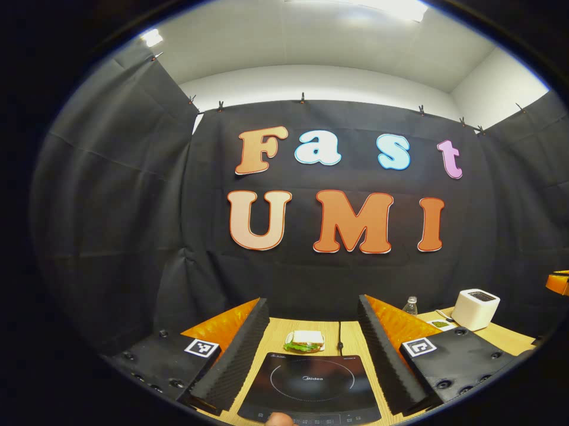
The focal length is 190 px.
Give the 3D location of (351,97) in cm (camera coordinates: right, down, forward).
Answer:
(42.8, -92.7, 102.8)

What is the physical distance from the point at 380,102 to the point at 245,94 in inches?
38.60

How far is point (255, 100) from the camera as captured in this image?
1.096 metres

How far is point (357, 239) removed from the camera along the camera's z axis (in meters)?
0.727

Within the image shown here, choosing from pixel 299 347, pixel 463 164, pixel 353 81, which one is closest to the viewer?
pixel 299 347

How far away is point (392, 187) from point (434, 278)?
0.562 meters

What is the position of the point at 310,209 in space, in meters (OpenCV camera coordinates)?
(0.108, -0.015, 0.774)

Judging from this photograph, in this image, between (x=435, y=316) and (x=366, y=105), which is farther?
(x=366, y=105)

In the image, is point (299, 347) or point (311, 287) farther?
point (311, 287)

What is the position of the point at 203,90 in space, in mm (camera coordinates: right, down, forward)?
(-749, -1174, 1174)

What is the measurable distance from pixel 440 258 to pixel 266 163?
1.002m

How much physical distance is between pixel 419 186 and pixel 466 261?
0.566 m

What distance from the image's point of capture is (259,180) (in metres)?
0.845

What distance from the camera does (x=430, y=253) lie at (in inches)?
26.31

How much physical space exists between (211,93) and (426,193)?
168.2 centimetres

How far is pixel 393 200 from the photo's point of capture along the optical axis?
2.374 feet

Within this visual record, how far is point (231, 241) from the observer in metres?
0.818

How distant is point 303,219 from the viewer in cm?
77.3

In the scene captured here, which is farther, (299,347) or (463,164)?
(463,164)

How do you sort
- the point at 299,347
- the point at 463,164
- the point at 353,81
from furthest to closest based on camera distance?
the point at 353,81 → the point at 463,164 → the point at 299,347

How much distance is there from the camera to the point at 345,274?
0.721 metres

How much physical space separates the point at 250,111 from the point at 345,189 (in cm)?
73.9

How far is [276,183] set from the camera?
82.4 centimetres
